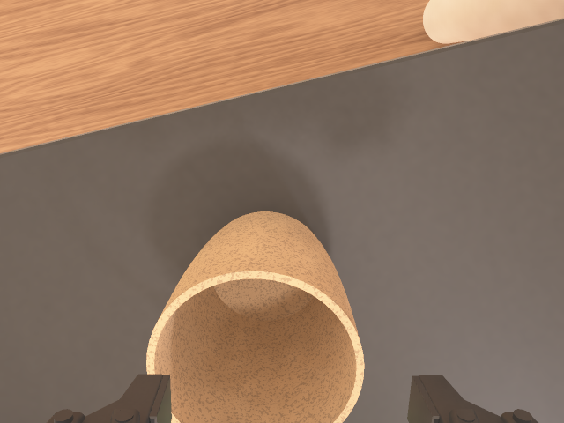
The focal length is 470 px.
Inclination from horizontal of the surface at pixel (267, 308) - 0 degrees
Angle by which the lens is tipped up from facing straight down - 17 degrees
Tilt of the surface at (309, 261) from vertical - 1 degree
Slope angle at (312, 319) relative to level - 82 degrees
